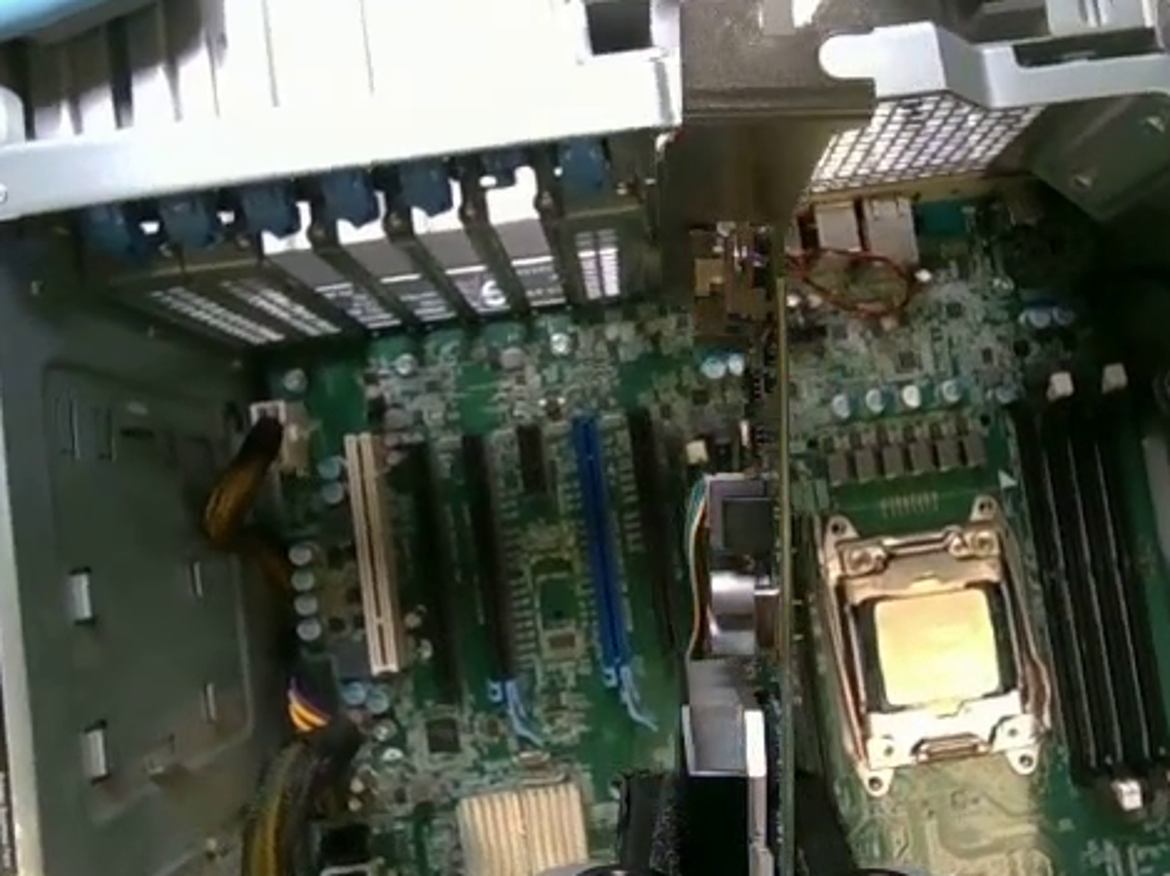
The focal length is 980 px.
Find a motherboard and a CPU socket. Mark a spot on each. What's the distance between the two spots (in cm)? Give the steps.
Motherboard: at (496, 474), depth ≈ 36.3 cm
CPU socket: at (934, 660), depth ≈ 35.5 cm
Offset across the image ≈ 17.4 cm
Depth offset = 36.3 − 35.5 = 0.8 cm
Straight-line distance = √(offset across the image² + depth offset²) = √(17.4² + 0.8²) = 17.4 cm
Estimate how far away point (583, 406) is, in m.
0.369
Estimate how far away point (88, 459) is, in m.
0.253
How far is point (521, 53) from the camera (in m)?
0.398
